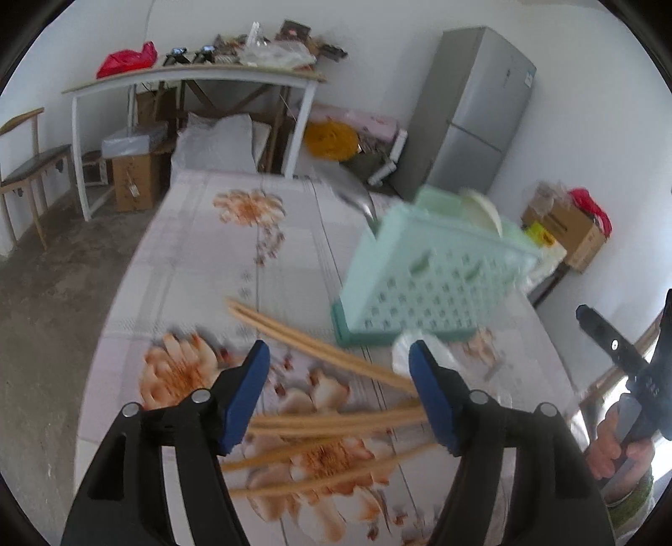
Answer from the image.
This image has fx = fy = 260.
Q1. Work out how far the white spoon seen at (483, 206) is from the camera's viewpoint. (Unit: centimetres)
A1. 17.3 cm.

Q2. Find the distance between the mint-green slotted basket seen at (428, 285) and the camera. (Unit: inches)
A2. 7.6 in.

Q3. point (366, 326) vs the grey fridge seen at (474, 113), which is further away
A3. The grey fridge seen at (474, 113).

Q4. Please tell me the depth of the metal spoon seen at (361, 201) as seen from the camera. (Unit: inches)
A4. 7.5 in.

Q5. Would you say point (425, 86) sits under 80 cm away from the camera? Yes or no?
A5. No.

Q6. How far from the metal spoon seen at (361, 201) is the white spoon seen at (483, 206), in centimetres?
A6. 9.8 cm.

